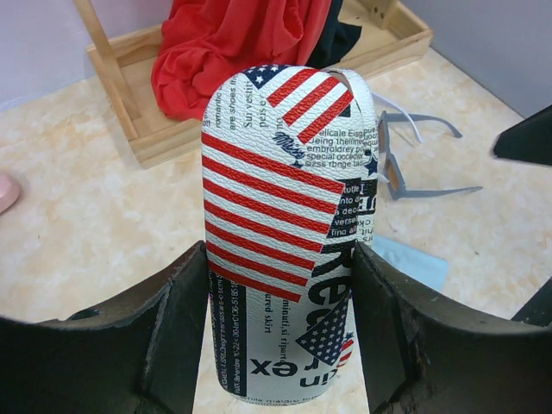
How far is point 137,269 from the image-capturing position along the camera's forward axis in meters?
0.434

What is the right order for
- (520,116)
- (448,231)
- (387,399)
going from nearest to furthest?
(387,399) < (448,231) < (520,116)

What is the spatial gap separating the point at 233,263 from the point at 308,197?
0.127 feet

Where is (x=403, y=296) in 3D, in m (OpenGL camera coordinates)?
(0.032, -0.023, -0.087)

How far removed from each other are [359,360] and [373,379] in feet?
1.055

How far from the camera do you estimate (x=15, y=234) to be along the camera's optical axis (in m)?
0.445

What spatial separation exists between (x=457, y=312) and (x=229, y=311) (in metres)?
0.087

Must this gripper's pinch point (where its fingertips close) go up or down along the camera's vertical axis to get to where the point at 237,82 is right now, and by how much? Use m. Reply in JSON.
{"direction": "up", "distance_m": 0.062}

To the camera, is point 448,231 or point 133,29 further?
point 133,29

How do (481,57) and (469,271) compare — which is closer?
(469,271)

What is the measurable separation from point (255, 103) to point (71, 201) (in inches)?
18.12

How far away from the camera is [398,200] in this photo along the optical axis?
0.505 m

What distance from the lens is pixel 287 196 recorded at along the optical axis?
4.64 inches

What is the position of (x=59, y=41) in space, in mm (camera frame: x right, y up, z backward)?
(-344, 258, -518)

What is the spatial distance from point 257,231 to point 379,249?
375mm

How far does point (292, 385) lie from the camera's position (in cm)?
14.8

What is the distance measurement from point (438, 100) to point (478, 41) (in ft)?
0.579

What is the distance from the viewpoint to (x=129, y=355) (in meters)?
0.068

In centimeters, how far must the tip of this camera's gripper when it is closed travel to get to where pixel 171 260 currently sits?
33.1

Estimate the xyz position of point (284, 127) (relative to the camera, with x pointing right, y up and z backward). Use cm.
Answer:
(0.1, 2.7, -11.3)

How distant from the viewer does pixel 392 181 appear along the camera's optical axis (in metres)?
0.497

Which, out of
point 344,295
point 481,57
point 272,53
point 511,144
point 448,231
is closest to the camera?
point 344,295

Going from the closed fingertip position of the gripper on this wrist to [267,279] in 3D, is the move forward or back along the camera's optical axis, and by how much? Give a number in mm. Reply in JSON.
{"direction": "back", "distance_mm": 21}

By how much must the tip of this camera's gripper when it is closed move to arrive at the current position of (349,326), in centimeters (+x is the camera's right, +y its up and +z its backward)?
(3.0, -3.4, -0.1)

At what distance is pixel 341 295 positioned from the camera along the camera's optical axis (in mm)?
135

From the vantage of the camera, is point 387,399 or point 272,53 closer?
point 387,399

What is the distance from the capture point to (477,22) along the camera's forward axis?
642mm
